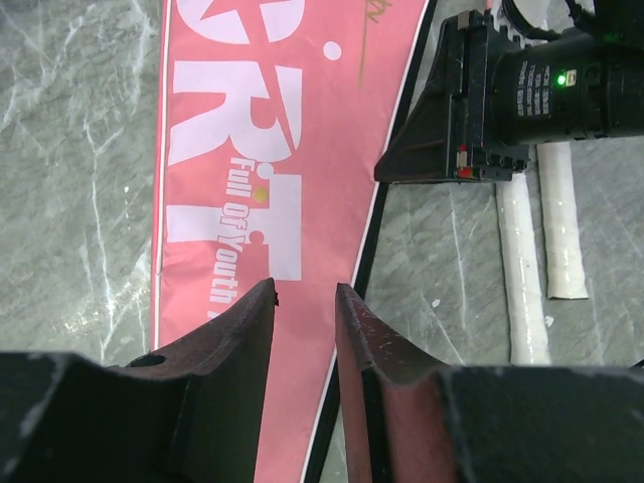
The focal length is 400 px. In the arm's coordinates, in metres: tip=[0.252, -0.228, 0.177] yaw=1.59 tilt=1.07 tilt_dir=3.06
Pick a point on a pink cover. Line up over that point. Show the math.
Pink cover: at (280, 93)
Where the gripper would land: (277, 302)
Offset right in the image ≈ -0.005 m
Offset up in the image ≈ 0.165 m
Image right, in the arm's axes = (cos(yaw), sin(yaw)) = (cos(1.59), sin(1.59)) = (-0.019, 1.000)
Image up, in the arm's axes = (-sin(yaw), cos(yaw)) = (-1.000, -0.019)
Move = offset right * image right + offset up * image up = -0.005 * (-0.019, 1.000) + 0.165 * (-1.000, -0.019) = (-0.165, -0.008) m
Target = tip + move = (0.252, -0.228) + (-0.165, -0.008) = (0.087, -0.236) m
Distance to move = sqrt((-0.165)^2 + (-0.008)^2) = 0.165 m
Already lined up (within 0.02 m)? 0.165 >= 0.02, so no
